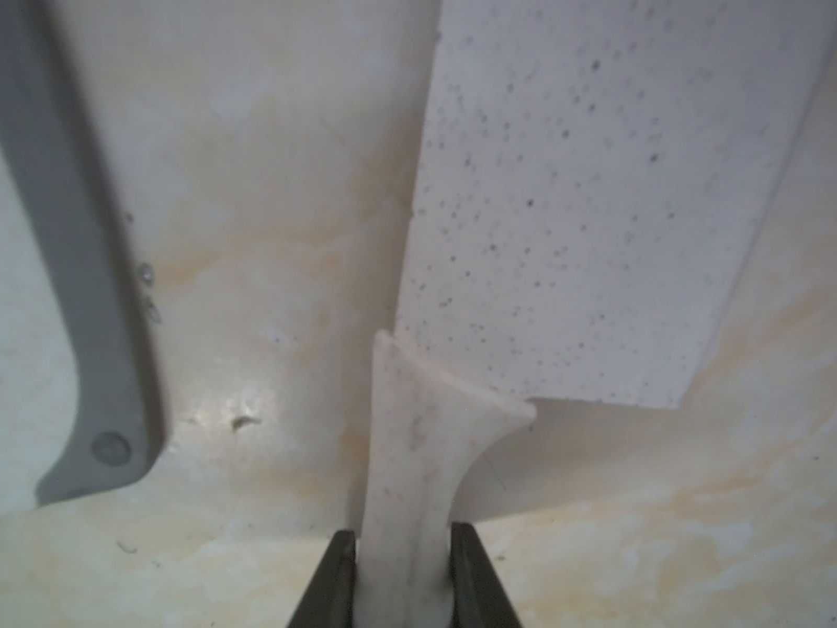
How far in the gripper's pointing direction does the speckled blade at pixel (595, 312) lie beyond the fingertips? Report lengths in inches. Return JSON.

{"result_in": 0.3}

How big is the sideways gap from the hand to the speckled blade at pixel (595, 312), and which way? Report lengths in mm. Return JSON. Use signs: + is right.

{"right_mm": 42}

